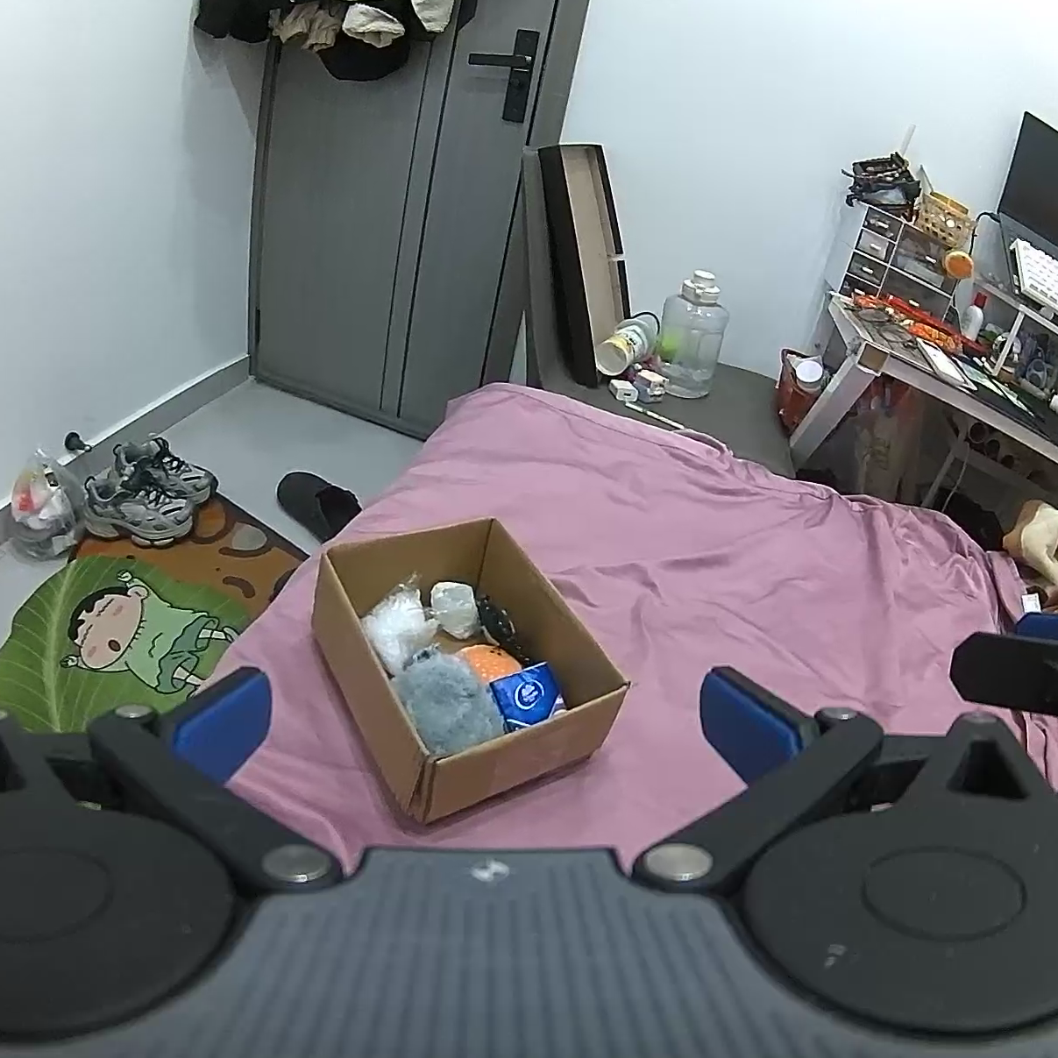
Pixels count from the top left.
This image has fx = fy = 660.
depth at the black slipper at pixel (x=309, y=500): 52.9 inches
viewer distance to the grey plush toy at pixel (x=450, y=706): 16.3 inches
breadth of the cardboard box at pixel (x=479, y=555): 7.2 inches
